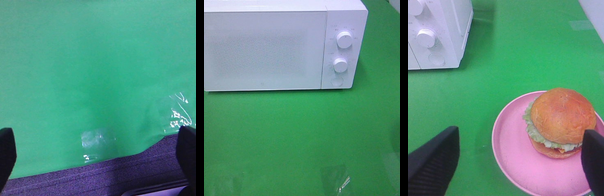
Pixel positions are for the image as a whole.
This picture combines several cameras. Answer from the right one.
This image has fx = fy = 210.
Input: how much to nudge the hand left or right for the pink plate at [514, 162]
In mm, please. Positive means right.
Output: -11
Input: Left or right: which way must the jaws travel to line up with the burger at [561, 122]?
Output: right
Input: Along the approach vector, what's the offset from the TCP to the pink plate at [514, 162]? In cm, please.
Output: 19.1
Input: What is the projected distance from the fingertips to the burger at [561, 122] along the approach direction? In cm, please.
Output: 17.1
